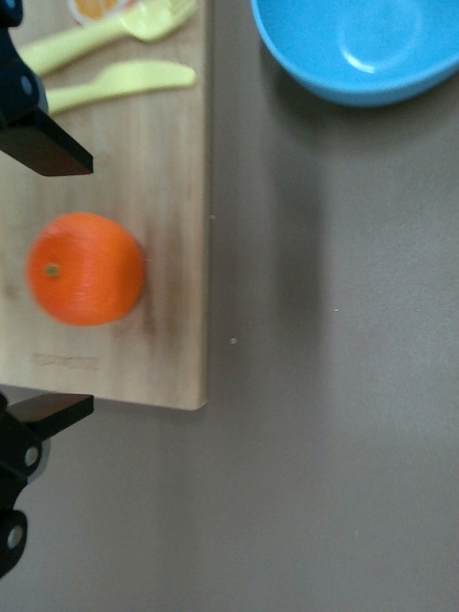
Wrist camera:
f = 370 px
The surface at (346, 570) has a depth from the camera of 24.1 cm.
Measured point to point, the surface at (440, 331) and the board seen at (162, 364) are 18.0 cm apart.
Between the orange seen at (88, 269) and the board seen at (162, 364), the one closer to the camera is the orange.
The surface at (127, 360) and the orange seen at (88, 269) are 8.1 cm apart.
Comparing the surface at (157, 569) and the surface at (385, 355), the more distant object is the surface at (157, 569).
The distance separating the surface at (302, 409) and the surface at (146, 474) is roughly 13.6 cm.
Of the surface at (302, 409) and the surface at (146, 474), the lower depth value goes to the surface at (302, 409).
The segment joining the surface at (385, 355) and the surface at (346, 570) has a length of 14.5 cm.
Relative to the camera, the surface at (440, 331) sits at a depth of 21.7 cm.
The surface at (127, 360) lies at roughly 27.3 cm from the camera.
